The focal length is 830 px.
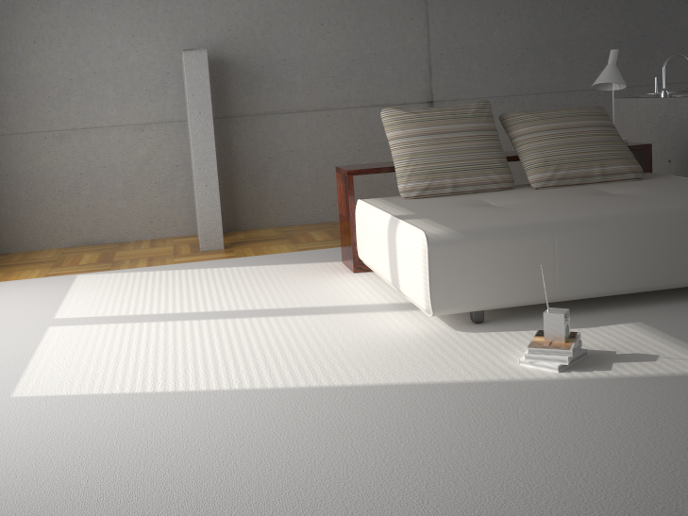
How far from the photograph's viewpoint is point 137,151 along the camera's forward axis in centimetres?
766

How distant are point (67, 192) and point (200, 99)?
176cm

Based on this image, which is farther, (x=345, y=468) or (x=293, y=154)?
(x=293, y=154)

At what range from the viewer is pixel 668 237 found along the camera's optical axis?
4446 millimetres

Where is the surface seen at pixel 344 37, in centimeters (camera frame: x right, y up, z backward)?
(1, 211, -787)

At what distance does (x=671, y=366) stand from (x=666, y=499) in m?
1.20

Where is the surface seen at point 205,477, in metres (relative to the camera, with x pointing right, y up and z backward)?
(-0.47, -0.73, -2.82)

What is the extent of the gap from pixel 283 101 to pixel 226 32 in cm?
84

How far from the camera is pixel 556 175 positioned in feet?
18.1

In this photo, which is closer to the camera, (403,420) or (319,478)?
(319,478)

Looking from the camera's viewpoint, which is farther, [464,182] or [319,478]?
[464,182]

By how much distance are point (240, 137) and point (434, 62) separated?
2.04 m

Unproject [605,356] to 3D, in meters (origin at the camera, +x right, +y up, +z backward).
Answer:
(1.16, -0.43, -3.80)

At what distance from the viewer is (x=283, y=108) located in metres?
7.87

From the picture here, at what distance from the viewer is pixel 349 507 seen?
101 inches

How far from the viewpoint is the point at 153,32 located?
7.50 metres

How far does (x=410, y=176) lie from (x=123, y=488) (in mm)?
3190

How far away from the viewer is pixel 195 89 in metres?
6.75

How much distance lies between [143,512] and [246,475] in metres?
0.37

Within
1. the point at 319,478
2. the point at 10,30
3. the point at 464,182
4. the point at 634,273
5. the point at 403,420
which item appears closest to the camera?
the point at 319,478

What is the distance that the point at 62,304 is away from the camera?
5.43 meters

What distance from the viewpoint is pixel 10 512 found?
2.66 metres

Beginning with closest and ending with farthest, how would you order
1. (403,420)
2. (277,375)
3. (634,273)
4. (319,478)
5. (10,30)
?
1. (319,478)
2. (403,420)
3. (277,375)
4. (634,273)
5. (10,30)
